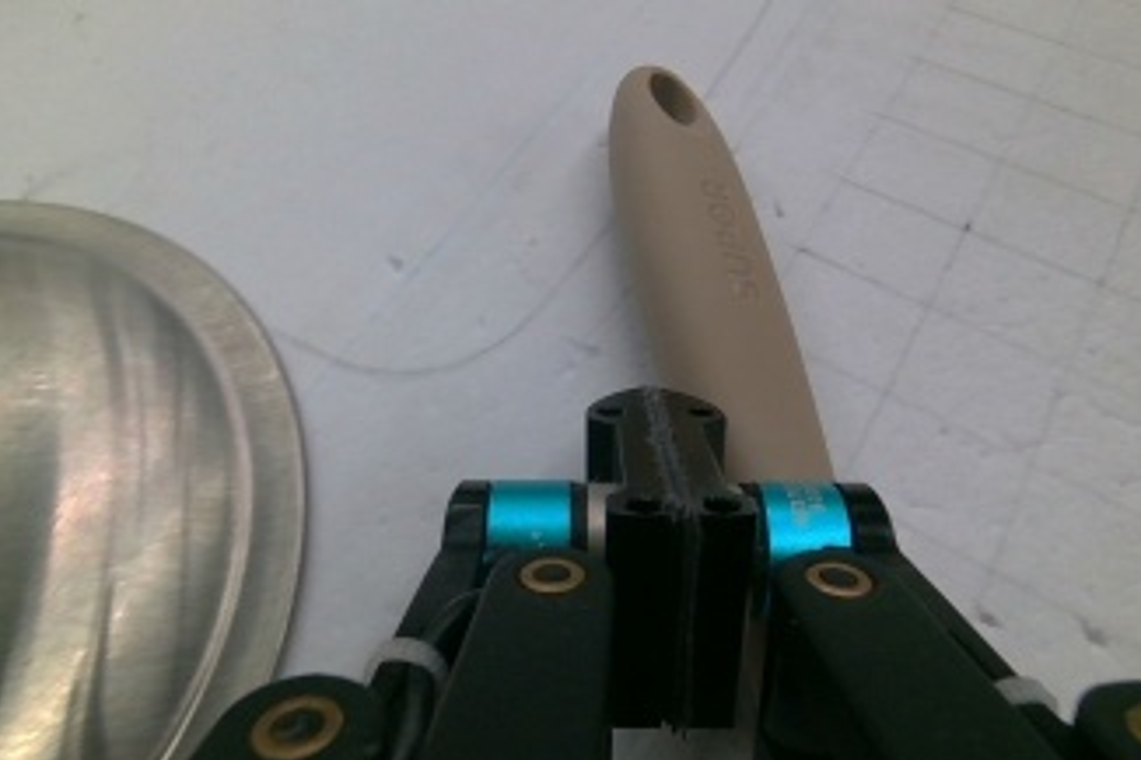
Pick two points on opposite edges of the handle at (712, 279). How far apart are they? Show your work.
Physical size ~ 1.8 cm
Opposite edges: (643, 301), (766, 263)
Size in the image = sqrt((766 - 643)**2 + (301 - 263)**2) = 129 px
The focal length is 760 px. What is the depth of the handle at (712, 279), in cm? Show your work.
Depth = focal length * physical size / size in the image = 760 * 1.8 / 129 = 10.6 cm
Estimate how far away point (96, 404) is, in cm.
12.1
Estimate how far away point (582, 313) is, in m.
0.13
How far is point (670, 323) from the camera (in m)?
0.10
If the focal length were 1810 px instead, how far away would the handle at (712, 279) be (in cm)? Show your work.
Depth = focal length * physical size / size in the image = 1810 * 1.8 / 129 = 25.3 cm
